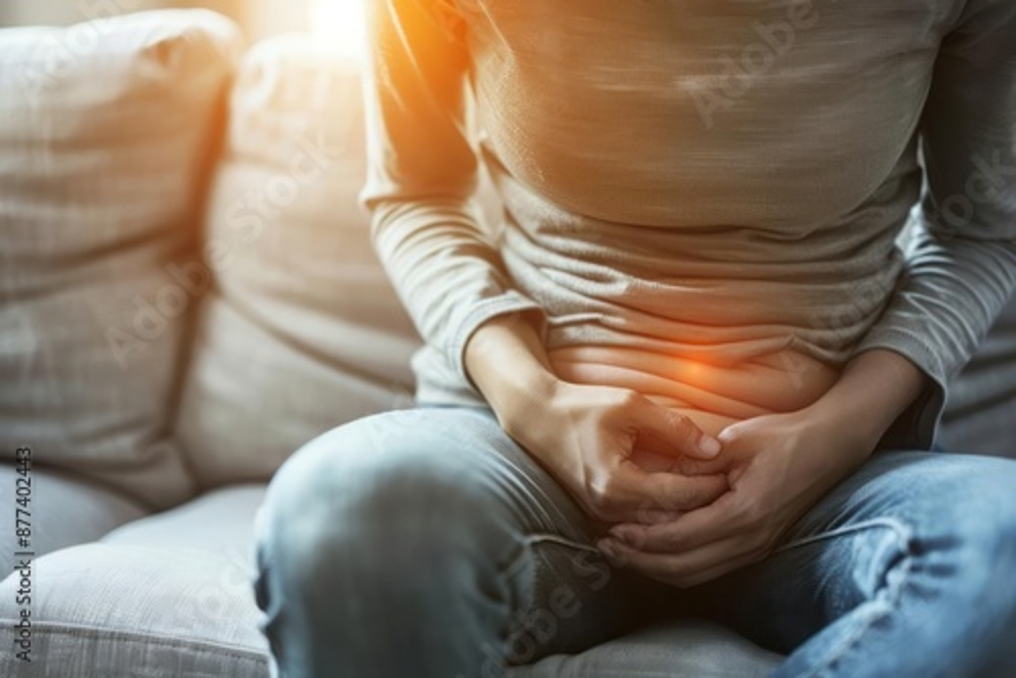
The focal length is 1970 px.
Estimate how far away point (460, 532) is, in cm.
131.2
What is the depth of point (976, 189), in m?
1.594
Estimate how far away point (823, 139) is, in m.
1.485
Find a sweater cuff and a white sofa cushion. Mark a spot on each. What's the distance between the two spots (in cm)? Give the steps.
Sweater cuff: at (925, 402), depth ≈ 156.2 cm
White sofa cushion: at (291, 273), depth ≈ 207.4 cm
Offset in the image plane ≈ 57.2 cm
Depth offset = 207.4 − 156.2 = 51.2 cm
Total distance = √(offset in the image plane² + depth offset²) = √(57.2² + 51.2²) = 76.8 cm
